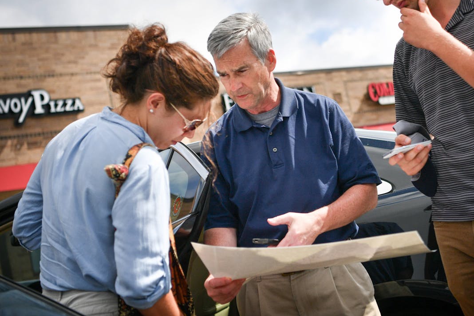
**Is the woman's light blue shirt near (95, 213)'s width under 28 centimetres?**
Nope.

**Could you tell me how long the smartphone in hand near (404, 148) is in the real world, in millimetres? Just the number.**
144

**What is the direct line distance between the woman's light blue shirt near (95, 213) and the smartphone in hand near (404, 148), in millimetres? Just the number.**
851

